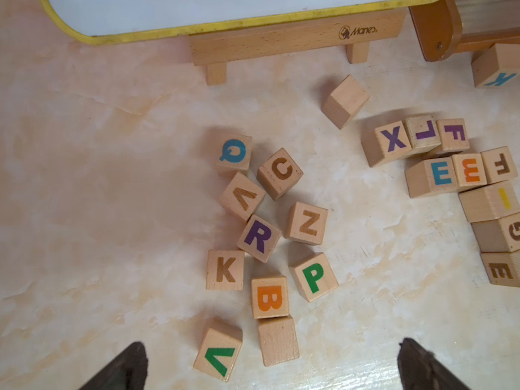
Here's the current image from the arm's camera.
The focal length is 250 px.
**If the photo is revealed on screen with an upward wipe, which of the orange-lettered block at (269, 288) or the cube at (348, 97) shows up first?**
the orange-lettered block

**Nudging the cube at (348, 97) sideways with fingers on its right side in the camera's view: toward the gripper or away from the gripper?**
toward the gripper

**Looking at a see-through print of this image from the printed side, is the orange-lettered block at (269, 288) to the left or right of the cube at (348, 97)?**
left

**Ranking the objects by how close they appear to the image's bottom edge, closest first, does the cube at (348, 97) rank above the orange-lettered block at (269, 288)?**
no

